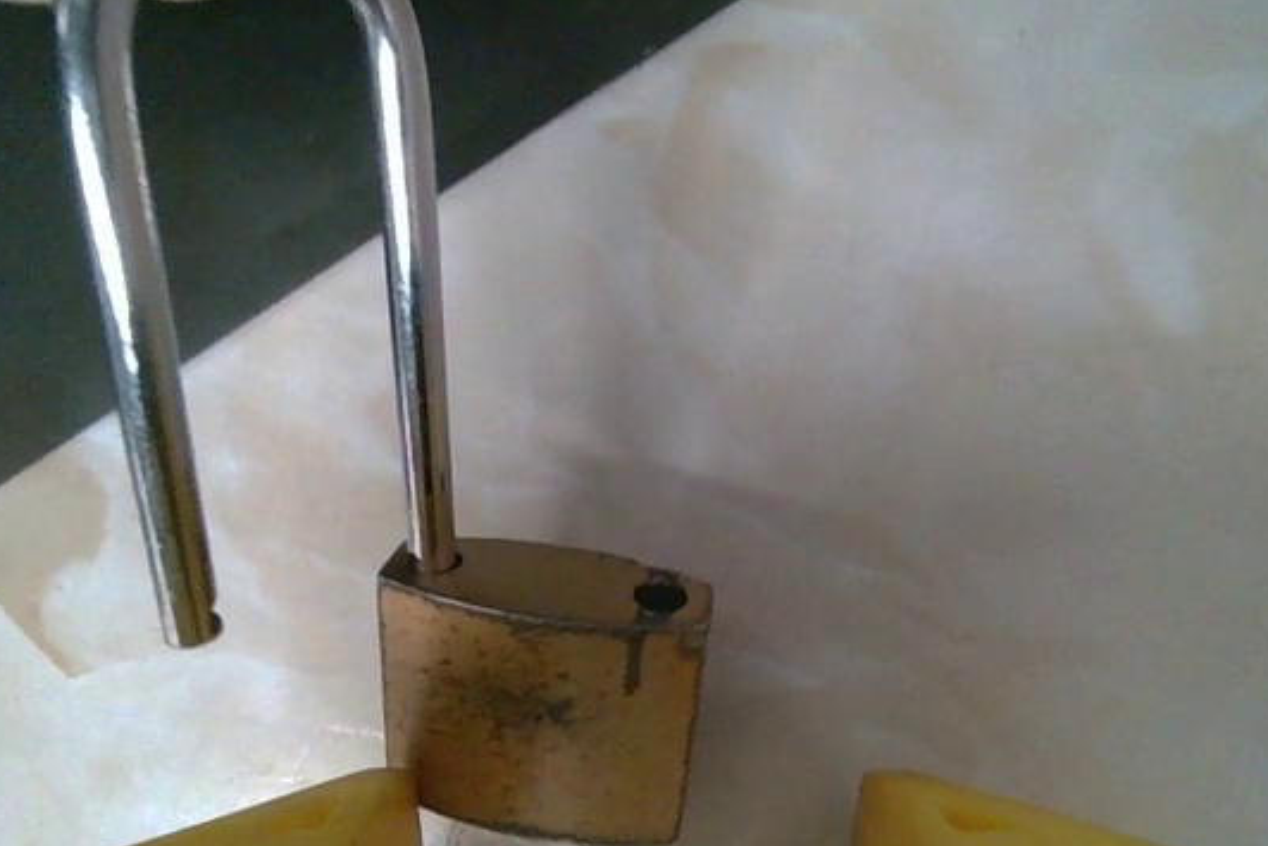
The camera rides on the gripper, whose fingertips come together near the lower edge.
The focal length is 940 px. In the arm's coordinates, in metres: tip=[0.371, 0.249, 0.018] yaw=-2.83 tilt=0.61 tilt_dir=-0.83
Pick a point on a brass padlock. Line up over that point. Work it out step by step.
Brass padlock: at (544, 694)
Going straight down, the gripper lands at: (640, 817)
Gap right in the image ≈ -0.006 m
Gap up in the image ≈ 0.014 m
Image right, in the arm's axes = (cos(yaw), sin(yaw)) = (cos(-2.83), sin(-2.83)) = (-0.952, -0.307)
Image up, in the arm's axes = (-sin(yaw), cos(yaw)) = (0.307, -0.952)
Move = gap right * image right + gap up * image up = -0.006 * (-0.952, -0.307) + 0.014 * (0.307, -0.952) = (0.010, -0.011) m
New position = tip + move = (0.371, 0.249) + (0.010, -0.011) = (0.381, 0.238) m
Length of the move = sqrt(0.010^2 + (-0.011)^2) = 0.015 m
Lined up before moving (within 0.02 m)? 0.015 < 0.02, so yes
